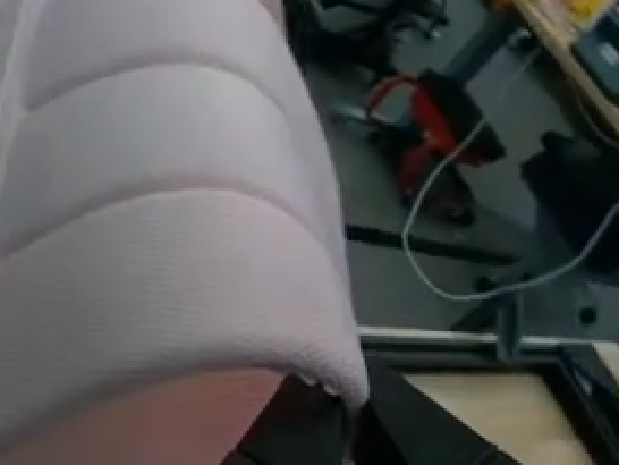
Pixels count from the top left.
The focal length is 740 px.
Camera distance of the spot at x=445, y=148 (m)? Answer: 2.727m
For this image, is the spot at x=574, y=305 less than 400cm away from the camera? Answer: yes
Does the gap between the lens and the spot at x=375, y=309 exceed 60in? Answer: yes
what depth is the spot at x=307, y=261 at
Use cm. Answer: 9.7cm
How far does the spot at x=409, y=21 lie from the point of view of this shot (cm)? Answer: 336.8cm
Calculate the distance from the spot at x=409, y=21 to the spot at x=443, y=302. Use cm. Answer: 148.5cm
